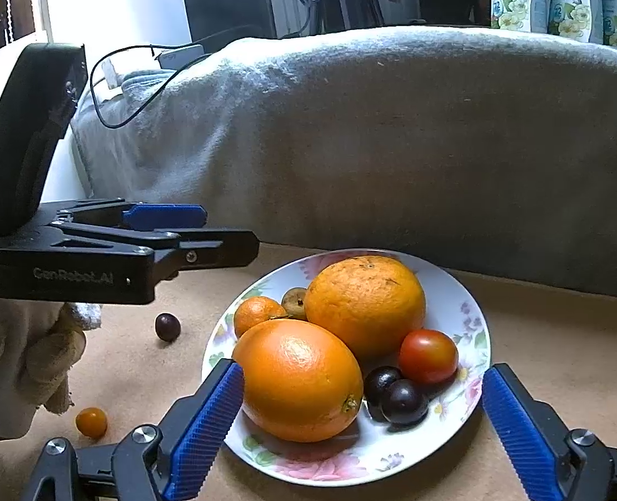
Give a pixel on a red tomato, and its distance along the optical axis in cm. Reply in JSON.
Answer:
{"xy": [429, 356], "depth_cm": 16.3}

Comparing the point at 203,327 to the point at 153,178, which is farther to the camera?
the point at 153,178

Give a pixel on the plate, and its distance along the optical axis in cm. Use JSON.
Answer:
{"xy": [461, 312], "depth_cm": 19.7}

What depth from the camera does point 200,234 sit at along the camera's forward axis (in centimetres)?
15.2

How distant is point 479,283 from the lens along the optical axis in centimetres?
22.6

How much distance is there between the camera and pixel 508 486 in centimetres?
12.1

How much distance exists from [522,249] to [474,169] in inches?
2.65

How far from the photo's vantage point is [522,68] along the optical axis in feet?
0.47

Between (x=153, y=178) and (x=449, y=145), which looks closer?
(x=449, y=145)

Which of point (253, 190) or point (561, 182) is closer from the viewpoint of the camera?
point (561, 182)

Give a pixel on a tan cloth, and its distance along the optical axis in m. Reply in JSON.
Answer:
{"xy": [608, 367], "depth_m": 0.145}

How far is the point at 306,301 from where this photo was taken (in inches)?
8.12

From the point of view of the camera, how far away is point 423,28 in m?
0.17

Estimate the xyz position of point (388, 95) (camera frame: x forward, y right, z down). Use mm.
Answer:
(193, 47, -97)

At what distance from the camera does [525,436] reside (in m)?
0.07

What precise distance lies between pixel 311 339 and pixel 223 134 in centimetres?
18.7

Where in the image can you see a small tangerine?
(257,315)

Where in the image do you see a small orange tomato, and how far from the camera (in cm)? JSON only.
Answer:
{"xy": [91, 421], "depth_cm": 20.0}

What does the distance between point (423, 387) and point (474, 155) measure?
142mm

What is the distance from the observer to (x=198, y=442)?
7.7cm

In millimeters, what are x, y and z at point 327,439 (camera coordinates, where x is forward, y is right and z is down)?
(165, 7, 102)

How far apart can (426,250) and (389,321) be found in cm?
8.9
